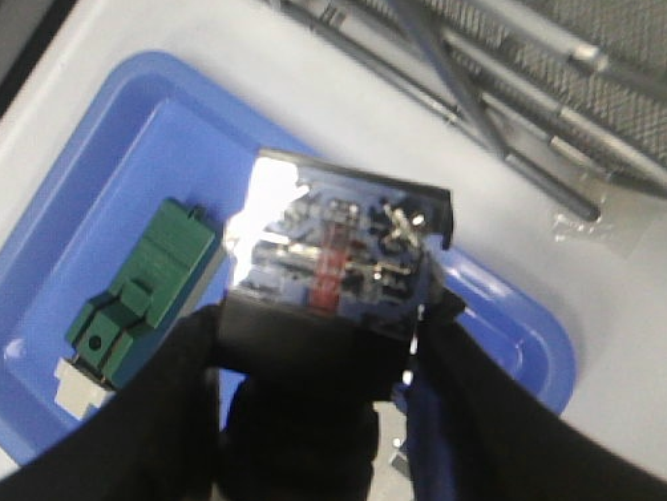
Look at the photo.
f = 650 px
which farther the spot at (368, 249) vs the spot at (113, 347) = the spot at (113, 347)
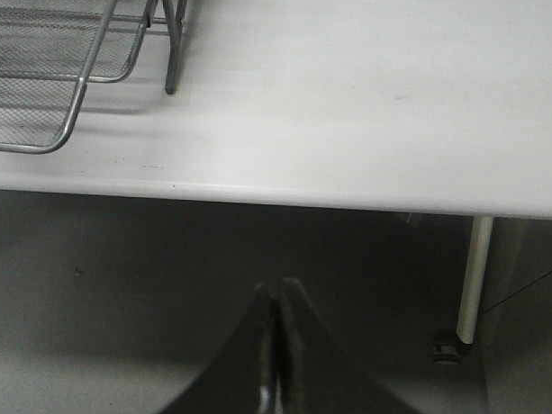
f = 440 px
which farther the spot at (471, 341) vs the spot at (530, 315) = the spot at (471, 341)
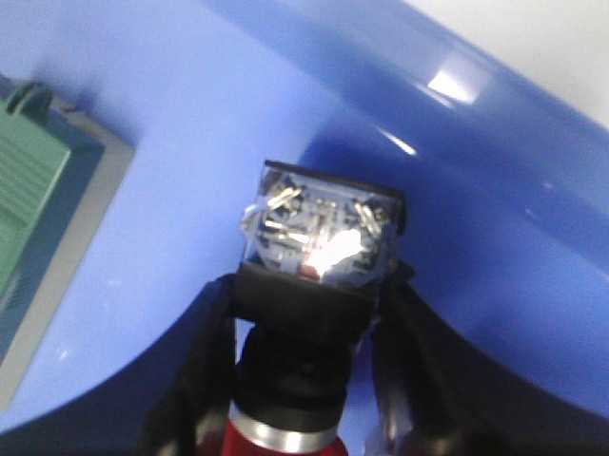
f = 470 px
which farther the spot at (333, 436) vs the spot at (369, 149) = the spot at (369, 149)
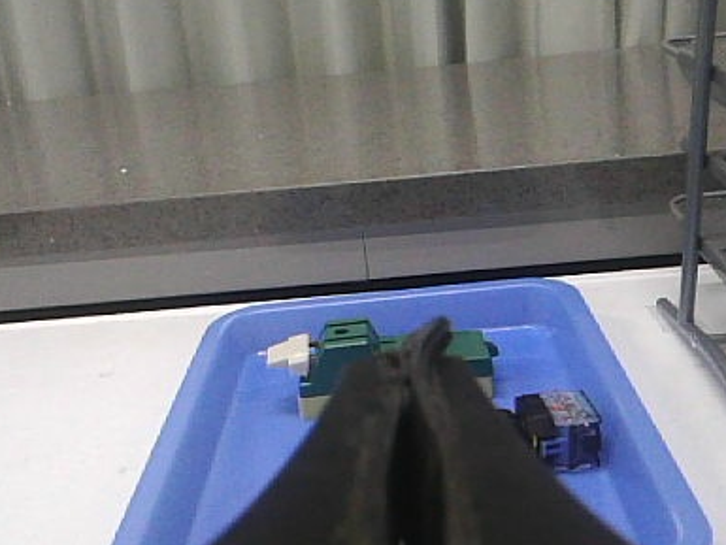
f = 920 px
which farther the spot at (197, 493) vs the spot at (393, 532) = the spot at (197, 493)
